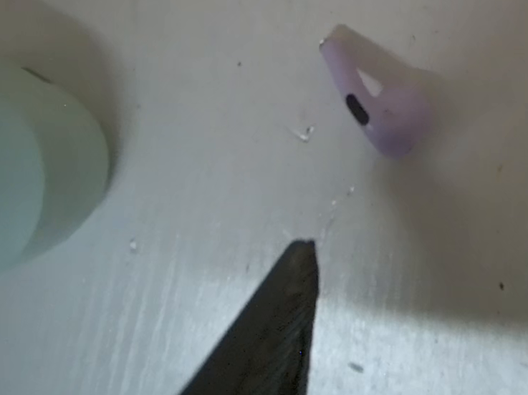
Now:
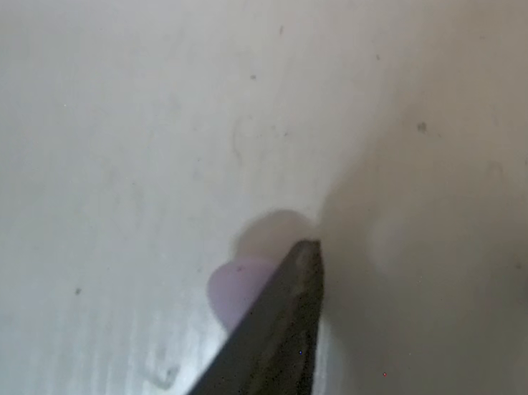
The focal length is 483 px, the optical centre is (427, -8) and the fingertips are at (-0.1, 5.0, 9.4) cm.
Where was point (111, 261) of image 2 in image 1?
[266, 44]
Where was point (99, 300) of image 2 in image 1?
[256, 71]
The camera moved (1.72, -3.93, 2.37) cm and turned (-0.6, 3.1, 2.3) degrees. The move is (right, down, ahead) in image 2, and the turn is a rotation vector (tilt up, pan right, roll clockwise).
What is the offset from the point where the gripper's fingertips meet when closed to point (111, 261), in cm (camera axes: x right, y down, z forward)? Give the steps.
In image 1: (266, 44)
Lens distortion: small
Corrected for the turn = (266, 44) rotated by (0.6, -3.1, -2.3) degrees = (239, 47)
Shift in y = 47 - 261 = -214 px
Pixels from centre = 47 - (-8) = 55 px
Depth = (focal length * move down - pixels from centre * move ahead) / shift = (483 * (-3.93) - 55 * 2.37) / (-214) = (-1898.19 - 130.35) / (-214) = -2028.54 / (-214) = 9.5 cm
Right of the camera ≈ -6.3 cm
Down from the camera ≈ 5.0 cm
From the fingertips = (right, down, depth) - fingertips = (-6.3, 5.0, 9.5) - (-0.1, 5.0, 9.4) = (-6.2, 0.0, 0.1) cm
Between the fingers? no
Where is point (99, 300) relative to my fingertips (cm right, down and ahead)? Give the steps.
In image 1: (256, 71)
Lens distortion: small
Corrected for the turn = (256, 71) rotated by (0.6, -3.1, -2.3) degrees = (230, 75)
Shift in y = 75 - 300 = -225 px
Pixels from centre = 75 - (-8) = 83 px
Depth = (focal length * move down - pixels from centre * move ahead) / shift = (483 * (-3.93) - 83 * 2.37) / (-225) = (-1898.19 - 196.71) / (-225) = -2094.9 / (-225) = 9.3 cm
Right of the camera ≈ -6.4 cm
Down from the camera ≈ 5.6 cm
From the fingertips = (right, down, depth) - fingertips = (-6.4, 5.6, 9.3) - (-0.1, 5.0, 9.4) = (-6.3, 0.6, -0.1) cm
Between the fingers? no
